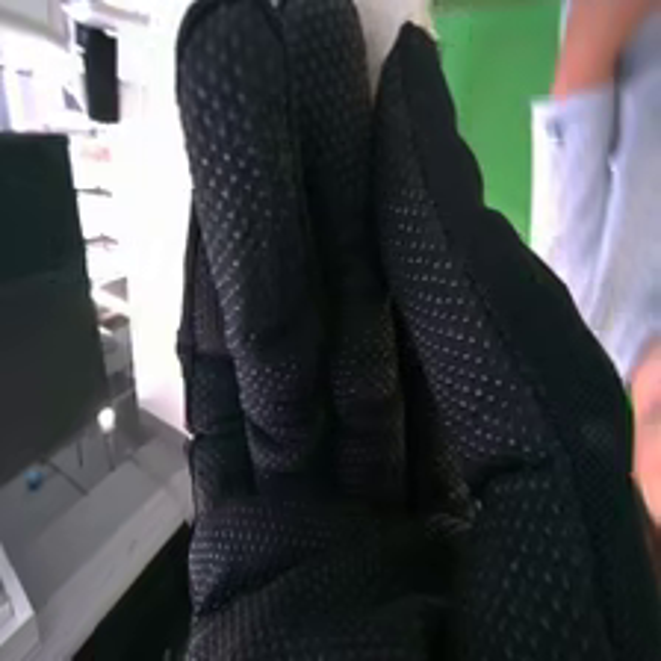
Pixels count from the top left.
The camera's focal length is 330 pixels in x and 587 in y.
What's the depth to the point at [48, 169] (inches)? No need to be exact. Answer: 27 inches
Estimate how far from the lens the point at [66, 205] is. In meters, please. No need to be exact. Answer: 0.72 meters
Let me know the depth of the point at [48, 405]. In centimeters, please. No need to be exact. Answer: 72 centimeters
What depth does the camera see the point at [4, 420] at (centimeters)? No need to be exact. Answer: 66 centimeters
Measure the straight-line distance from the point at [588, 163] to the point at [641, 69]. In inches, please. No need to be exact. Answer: 4 inches
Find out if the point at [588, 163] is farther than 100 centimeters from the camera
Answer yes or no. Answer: no
